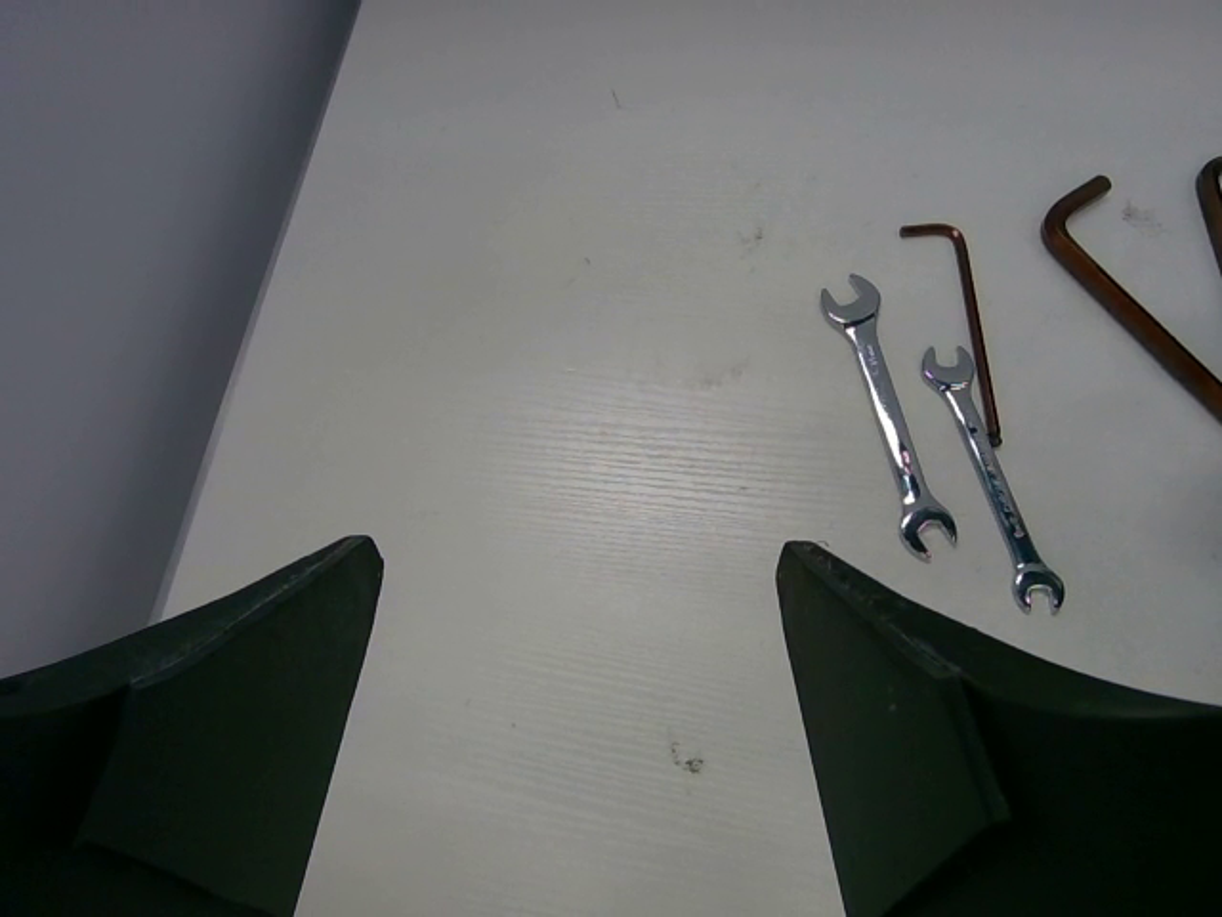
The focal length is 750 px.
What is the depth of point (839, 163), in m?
0.41
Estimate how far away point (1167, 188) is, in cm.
37.9
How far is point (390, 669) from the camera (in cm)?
36.5
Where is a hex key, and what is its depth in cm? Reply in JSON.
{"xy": [1072, 256], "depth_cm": 36.9}
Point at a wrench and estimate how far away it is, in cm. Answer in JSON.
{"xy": [850, 319], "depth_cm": 38.1}
